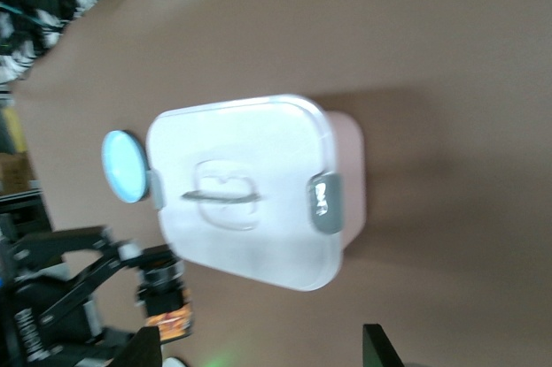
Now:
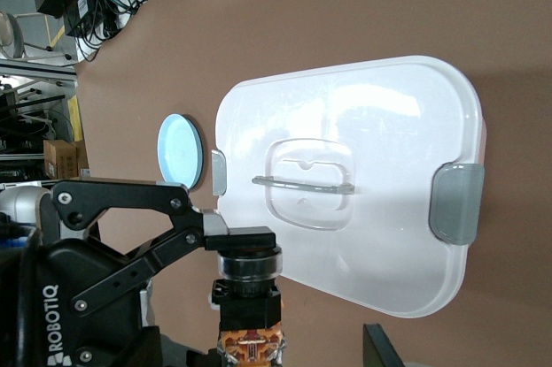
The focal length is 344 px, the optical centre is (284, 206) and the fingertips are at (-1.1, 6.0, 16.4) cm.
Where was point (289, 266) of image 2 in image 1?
[222, 261]
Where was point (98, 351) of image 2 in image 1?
[66, 344]
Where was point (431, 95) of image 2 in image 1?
[297, 125]
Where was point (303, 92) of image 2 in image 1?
[211, 123]
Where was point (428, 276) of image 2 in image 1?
[315, 259]
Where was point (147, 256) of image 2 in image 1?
[86, 281]
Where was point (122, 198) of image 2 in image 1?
[63, 247]
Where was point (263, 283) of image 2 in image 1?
[170, 282]
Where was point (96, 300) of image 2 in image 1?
[60, 311]
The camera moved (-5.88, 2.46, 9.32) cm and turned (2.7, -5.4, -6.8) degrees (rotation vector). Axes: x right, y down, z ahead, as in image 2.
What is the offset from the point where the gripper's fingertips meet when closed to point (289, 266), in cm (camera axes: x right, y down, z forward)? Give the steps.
Same point in image 1: (222, 261)
Lens distortion: small
With the camera's turn undone = (222, 261) rotated by (-2.7, 5.4, 6.8) degrees = (248, 271)
Disparity in x = 248 − 289 = -41 px
Pixels from centre = 248 − 284 = -36 px
Depth = (focal length × move right − pixels from centre × move ahead) ÷ disparity = (344 × (-5.88) − (-36) × 9.32) ÷ (-41) = (-2022.72 − (-335.52)) ÷ (-41) = -1687.2 ÷ (-41) = 41.2 cm
Right of the camera = (x − centre x) × depth ÷ focal length = (289 − 284) × 41.2 ÷ 344 = 0.6 cm
Down from the camera = (y − centre y) × depth ÷ focal length = (266 − 206) × 41.2 ÷ 344 = 7.2 cm
Offset = (right, down, depth) − fingertips = (0.6, 7.2, 41.2) − (-1.1, 6.0, 16.4) = (1.7, 1.2, 24.8) cm
Between the fingers? no
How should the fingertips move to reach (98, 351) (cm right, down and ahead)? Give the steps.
Same point in image 1: (66, 344)
Lens distortion: small, but the point shifts too little to triangulate reliably
Estimated depth ≈ 17.5 cm
Right of the camera ≈ -9.6 cm
Down from the camera ≈ 7.5 cm
Offset = (right, down, depth) − fingertips = (-9.6, 7.5, 17.5) − (-1.1, 6.0, 16.4) = (-8.5, 1.5, 1.1) cm
Between the fingers? no
